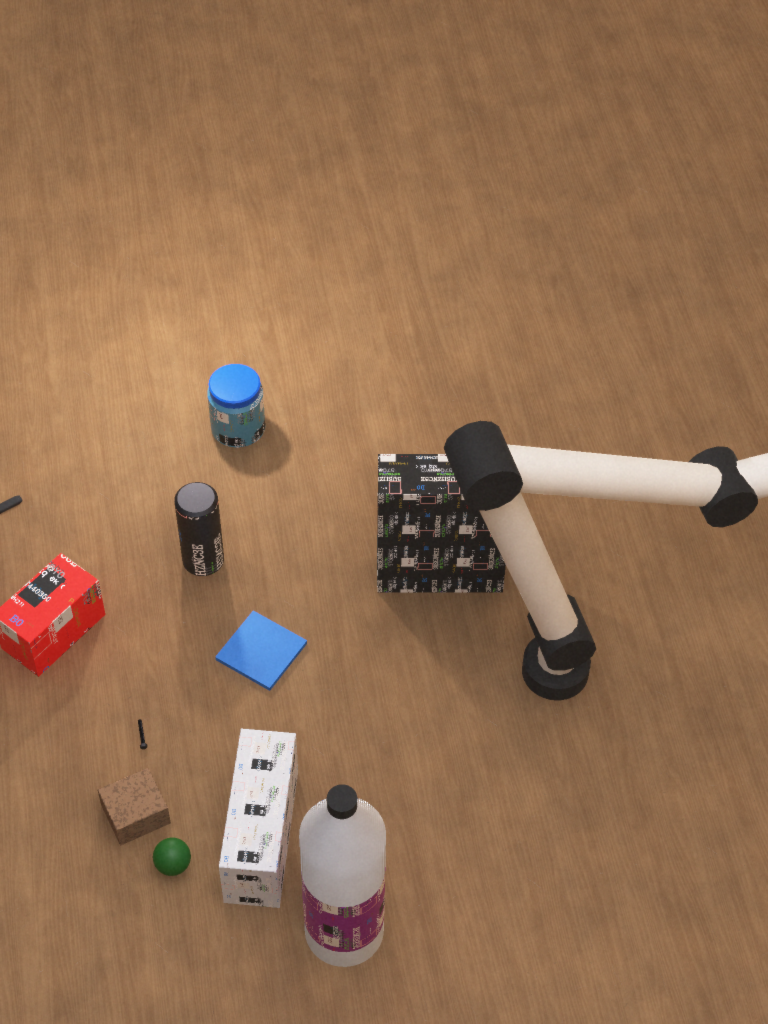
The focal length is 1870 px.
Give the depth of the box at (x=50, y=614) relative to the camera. About 2.22 m.
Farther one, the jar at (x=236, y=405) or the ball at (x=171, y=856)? The jar.
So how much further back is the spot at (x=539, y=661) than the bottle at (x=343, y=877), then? About 0.37 m.
